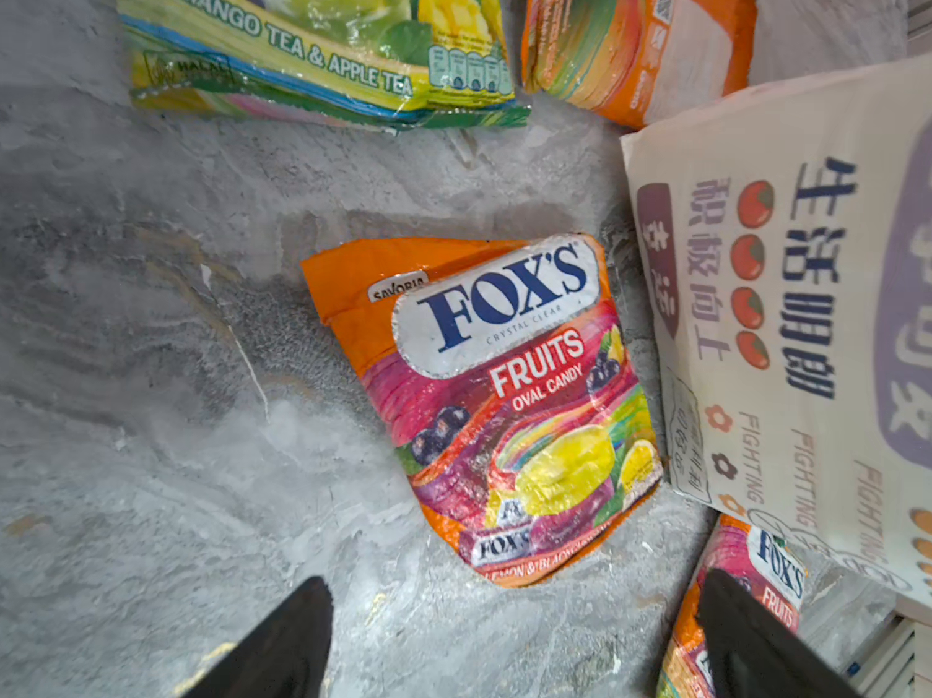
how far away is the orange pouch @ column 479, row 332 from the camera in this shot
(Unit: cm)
15.6
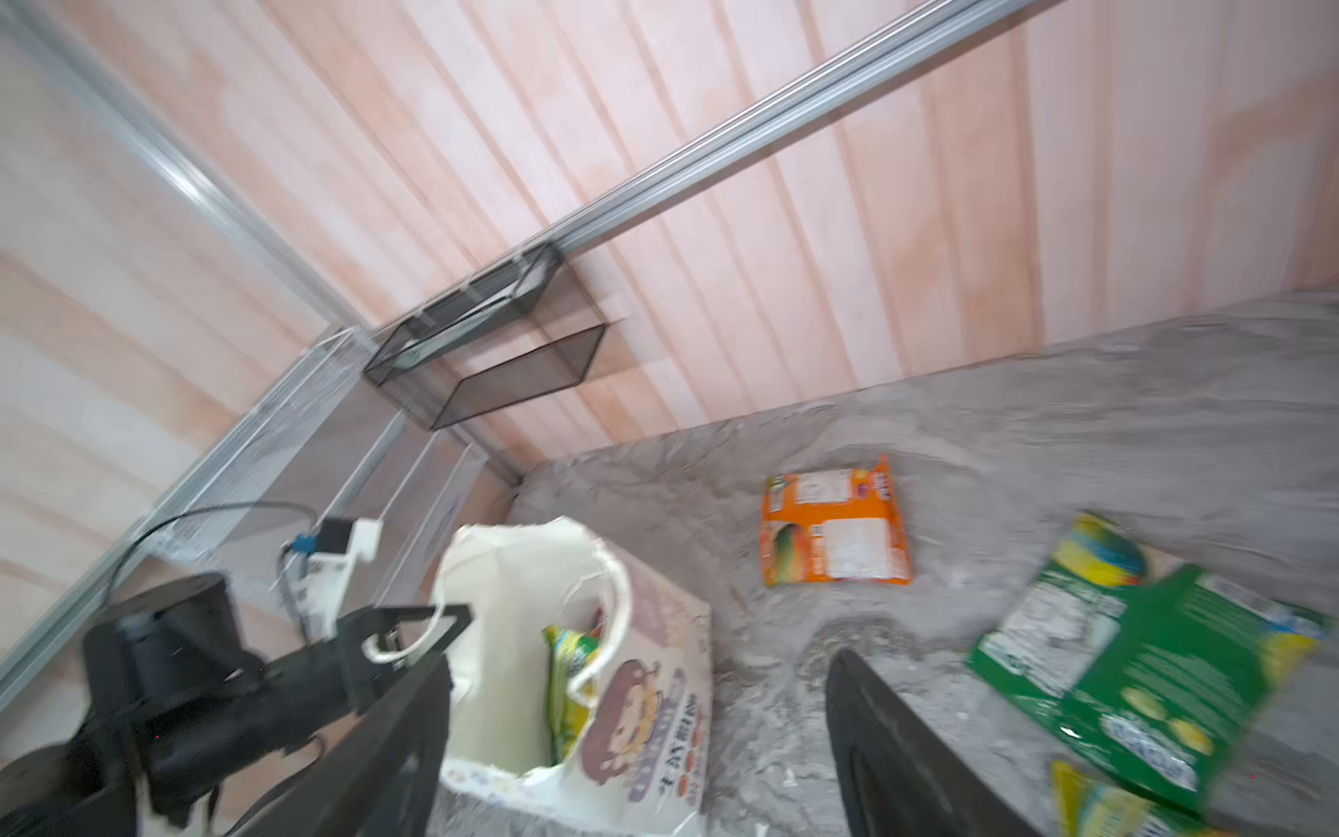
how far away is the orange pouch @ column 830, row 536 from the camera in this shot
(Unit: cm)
52.3
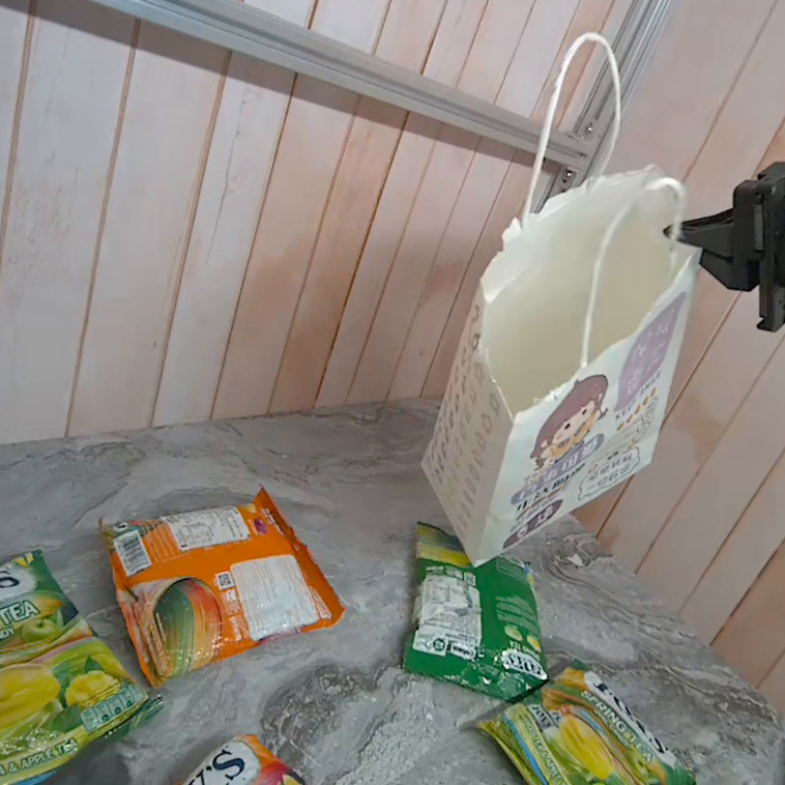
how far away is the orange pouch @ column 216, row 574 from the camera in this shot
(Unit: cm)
52.7
